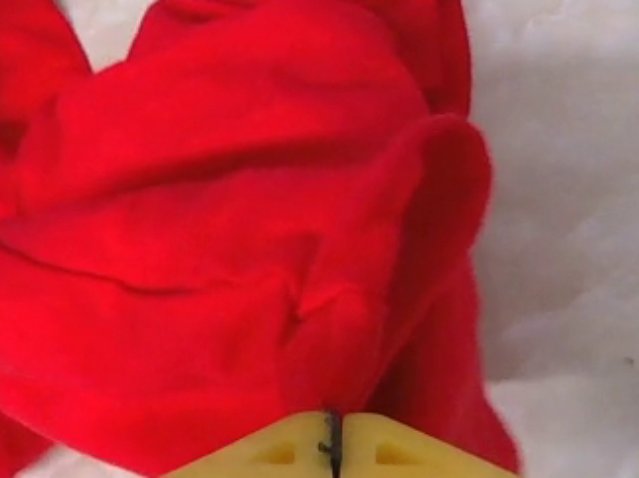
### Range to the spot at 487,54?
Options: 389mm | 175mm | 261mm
261mm

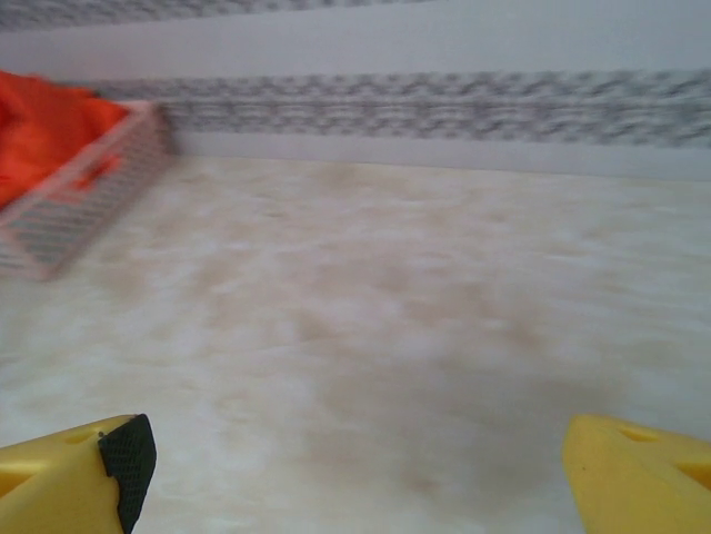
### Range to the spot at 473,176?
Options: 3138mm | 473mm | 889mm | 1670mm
473mm

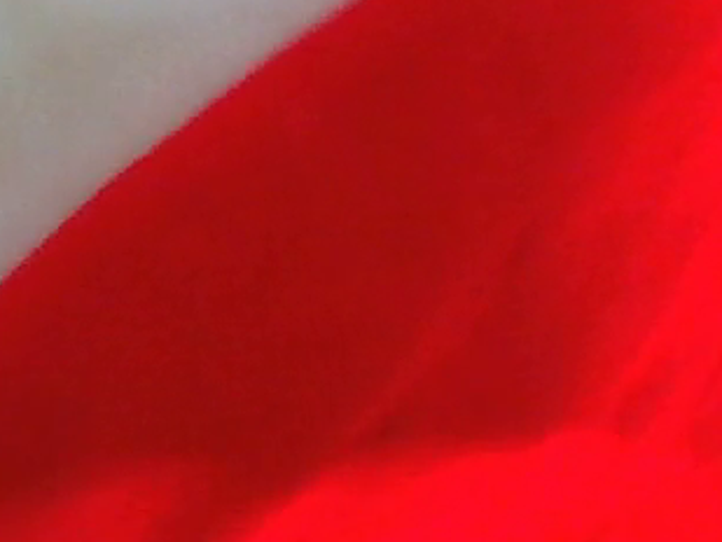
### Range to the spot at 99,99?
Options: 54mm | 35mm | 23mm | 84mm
84mm

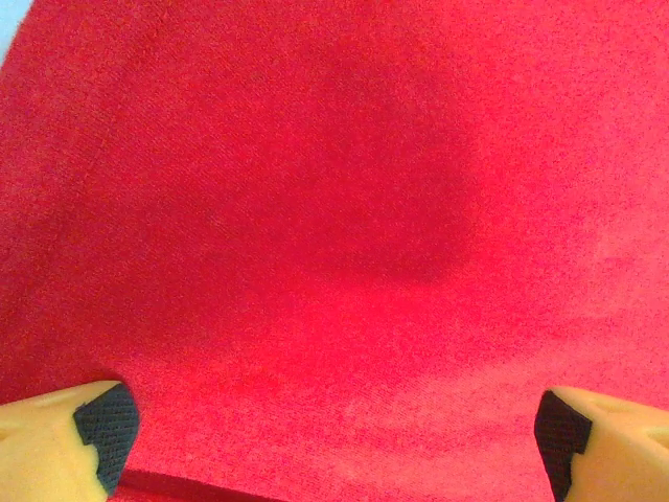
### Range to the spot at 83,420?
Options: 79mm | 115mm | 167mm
79mm

